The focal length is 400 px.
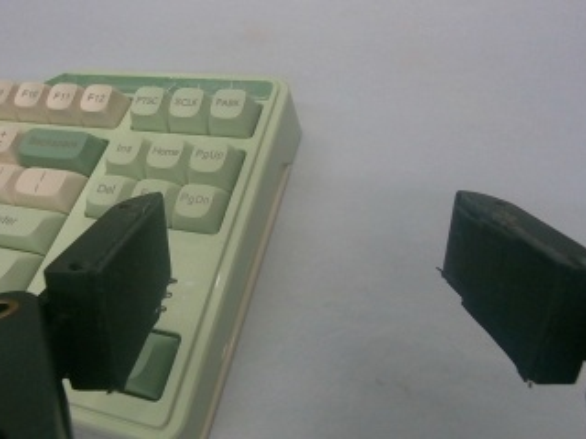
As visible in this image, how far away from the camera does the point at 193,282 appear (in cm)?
13.4

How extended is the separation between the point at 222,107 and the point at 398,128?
8.9 cm

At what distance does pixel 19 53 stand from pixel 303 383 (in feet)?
1.023

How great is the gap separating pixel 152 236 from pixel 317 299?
8.1 cm

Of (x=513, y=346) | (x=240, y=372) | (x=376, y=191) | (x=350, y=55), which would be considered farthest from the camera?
(x=350, y=55)

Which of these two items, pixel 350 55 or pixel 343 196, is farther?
pixel 350 55

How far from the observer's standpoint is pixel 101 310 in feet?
0.224

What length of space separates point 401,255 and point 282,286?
0.162 ft

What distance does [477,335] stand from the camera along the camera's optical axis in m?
0.140

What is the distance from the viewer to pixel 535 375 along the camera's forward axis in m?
0.075

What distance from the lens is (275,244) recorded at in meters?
0.171

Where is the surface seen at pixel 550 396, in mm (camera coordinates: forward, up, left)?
(127, -56, -81)

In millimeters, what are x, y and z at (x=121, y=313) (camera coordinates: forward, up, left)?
(75, -18, 33)

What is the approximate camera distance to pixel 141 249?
0.085m

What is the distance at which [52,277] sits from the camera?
66 mm

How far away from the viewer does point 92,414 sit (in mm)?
114

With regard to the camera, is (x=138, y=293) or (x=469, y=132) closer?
(x=138, y=293)

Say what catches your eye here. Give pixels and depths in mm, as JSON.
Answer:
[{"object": "keyboard", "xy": [30, 183], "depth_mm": 159}]
